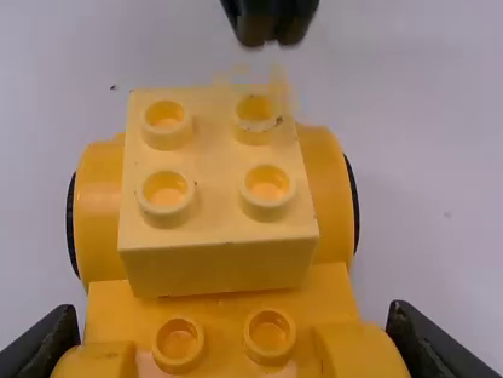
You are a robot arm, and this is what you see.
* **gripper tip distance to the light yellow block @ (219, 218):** 3.1 cm
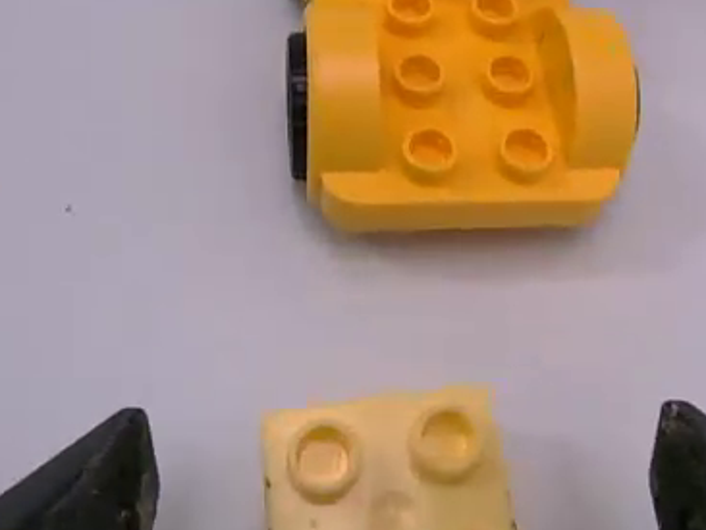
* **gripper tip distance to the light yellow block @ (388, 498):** 0.7 cm
